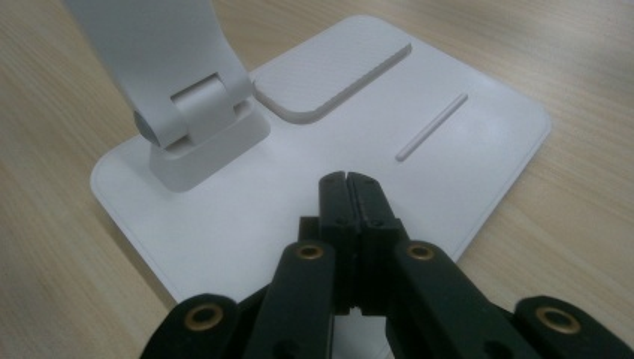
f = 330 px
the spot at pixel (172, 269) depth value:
10.3 cm
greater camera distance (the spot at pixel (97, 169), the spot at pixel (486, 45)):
the spot at pixel (486, 45)
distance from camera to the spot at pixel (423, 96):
15.5 cm
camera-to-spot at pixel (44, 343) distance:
10.3 cm
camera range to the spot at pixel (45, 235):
12.5 cm
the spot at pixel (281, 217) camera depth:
11.6 cm
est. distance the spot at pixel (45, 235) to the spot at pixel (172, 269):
6.3 cm
